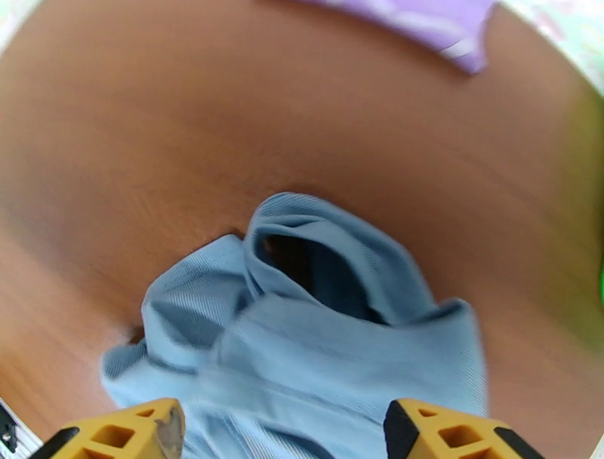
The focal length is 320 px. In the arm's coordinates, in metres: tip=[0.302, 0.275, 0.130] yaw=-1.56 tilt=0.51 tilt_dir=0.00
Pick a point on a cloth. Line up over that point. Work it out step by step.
Cloth: pixel (279, 368)
Going straight down, the gripper lands at: (300, 357)
Gap right in the picture ≈ -0.010 m
Gap up in the picture ≈ -0.006 m
Picture right, in the arm's axes = (cos(yaw), sin(yaw)) = (cos(-1.56), sin(-1.56)) = (0.011, -1.000)
Picture up, in the arm's axes = (-sin(yaw), cos(yaw)) = (1.000, 0.011)
Move = gap right · picture right + gap up · picture up = -0.010 · (0.011, -1.000) + (-0.006) · (1.000, 0.011) = (-0.006, 0.010) m
New position = tip + move = (0.302, 0.275) + (-0.006, 0.010) = (0.296, 0.285) m
Distance to move = √((-0.006)² + 0.010²) = 0.012 m
Lined up before moving (within 0.02 m)? 0.012 < 0.02, so yes
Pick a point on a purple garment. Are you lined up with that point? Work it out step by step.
Purple garment: pixel (449, 26)
Going straight down, the gripper lands at: (300, 357)
Gap right in the picture ≈ 0.125 m
Gap up in the picture ≈ 0.233 m
Picture right, in the arm's axes = (cos(yaw), sin(yaw)) = (cos(-1.56), sin(-1.56)) = (0.011, -1.000)
Picture up, in the arm's axes = (-sin(yaw), cos(yaw)) = (1.000, 0.011)
Move = gap right · picture right + gap up · picture up = 0.125 · (0.011, -1.000) + 0.233 · (1.000, 0.011) = (0.234, -0.122) m
New position = tip + move = (0.302, 0.275) + (0.234, -0.122) = (0.536, 0.153) m
Distance to move = √(0.234² + (-0.122)²) = 0.264 m
Lined up (within 0.02 m)? 0.264 ≥ 0.02, so no
